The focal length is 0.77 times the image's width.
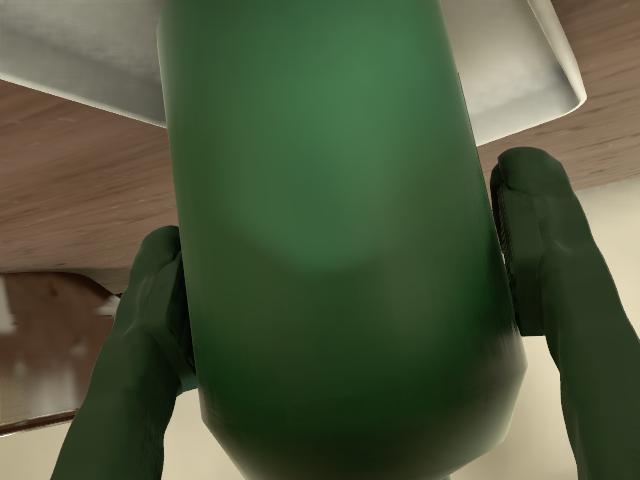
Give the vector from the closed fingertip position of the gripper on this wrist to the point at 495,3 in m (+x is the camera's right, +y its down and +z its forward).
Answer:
(0.049, -0.073, 0.019)

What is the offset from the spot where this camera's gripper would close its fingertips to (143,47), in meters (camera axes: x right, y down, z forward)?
(-0.059, -0.056, 0.012)

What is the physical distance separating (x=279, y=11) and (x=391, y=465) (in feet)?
0.277

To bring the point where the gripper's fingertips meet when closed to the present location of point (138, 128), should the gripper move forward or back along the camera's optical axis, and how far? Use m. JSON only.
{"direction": "forward", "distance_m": 0.068}

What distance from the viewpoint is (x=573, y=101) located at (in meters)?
0.200

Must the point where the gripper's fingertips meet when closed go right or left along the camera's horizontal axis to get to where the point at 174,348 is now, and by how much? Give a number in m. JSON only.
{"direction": "left", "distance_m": 0.038}

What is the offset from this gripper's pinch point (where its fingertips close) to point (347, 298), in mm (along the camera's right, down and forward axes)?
(-1, 11, -52)

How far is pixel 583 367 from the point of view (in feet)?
0.231

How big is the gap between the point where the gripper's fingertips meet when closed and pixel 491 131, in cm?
12.1

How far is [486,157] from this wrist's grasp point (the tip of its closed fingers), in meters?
0.217

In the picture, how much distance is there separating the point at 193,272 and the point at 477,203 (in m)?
0.059

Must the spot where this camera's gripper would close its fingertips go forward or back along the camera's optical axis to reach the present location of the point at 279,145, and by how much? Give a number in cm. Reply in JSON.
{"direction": "back", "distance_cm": 4.6}

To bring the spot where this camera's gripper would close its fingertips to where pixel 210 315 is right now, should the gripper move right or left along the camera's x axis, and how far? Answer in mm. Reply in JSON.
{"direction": "left", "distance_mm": 27}

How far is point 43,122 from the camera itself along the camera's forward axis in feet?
0.611

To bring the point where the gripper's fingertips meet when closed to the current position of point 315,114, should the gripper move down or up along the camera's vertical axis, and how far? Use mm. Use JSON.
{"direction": "up", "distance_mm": 22}

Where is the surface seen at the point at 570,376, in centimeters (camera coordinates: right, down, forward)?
(3.6, 2.0, 7.2)

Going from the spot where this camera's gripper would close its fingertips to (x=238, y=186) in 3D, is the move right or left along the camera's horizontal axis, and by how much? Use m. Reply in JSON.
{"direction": "left", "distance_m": 0.021}

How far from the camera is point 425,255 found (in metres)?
0.087

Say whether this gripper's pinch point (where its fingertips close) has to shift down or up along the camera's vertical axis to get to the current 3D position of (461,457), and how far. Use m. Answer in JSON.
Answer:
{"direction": "down", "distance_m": 0.039}

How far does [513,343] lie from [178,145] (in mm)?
80
